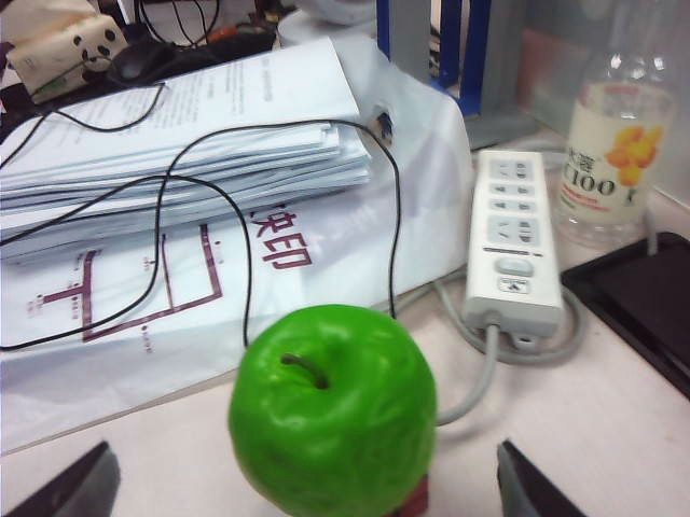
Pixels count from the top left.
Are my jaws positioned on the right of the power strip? No.
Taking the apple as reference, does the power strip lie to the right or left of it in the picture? Right.
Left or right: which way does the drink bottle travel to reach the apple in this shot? Left.
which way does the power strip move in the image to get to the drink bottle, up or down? Up.
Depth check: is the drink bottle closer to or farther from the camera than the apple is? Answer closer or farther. Farther.
